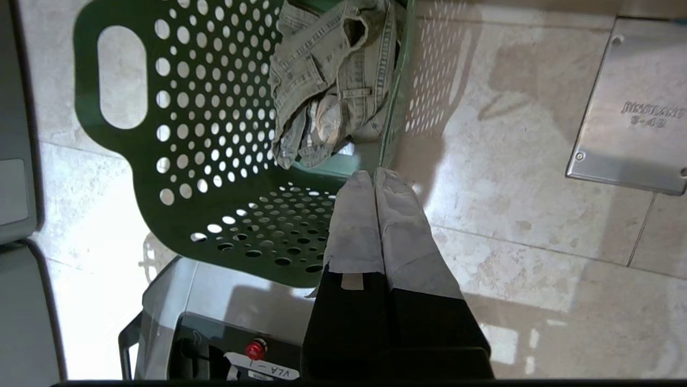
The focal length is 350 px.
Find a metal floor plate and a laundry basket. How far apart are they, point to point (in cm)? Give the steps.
Metal floor plate: pixel (630, 147), depth: about 50.0 cm
Laundry basket: pixel (234, 211), depth: about 51.0 cm
Offset in the image plane: about 58.8 cm
Depth offset = 51.0 - 50.0 = 1.0 cm
Total distance = sqrt(offset in the image plane^2 + depth offset^2) = sqrt(58.8^2 + 1.0^2) = 58.8 cm
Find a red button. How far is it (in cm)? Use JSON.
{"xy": [254, 348], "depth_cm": 47.5}
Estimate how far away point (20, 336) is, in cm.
99.8
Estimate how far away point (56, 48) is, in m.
0.828
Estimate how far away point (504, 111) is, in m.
0.538
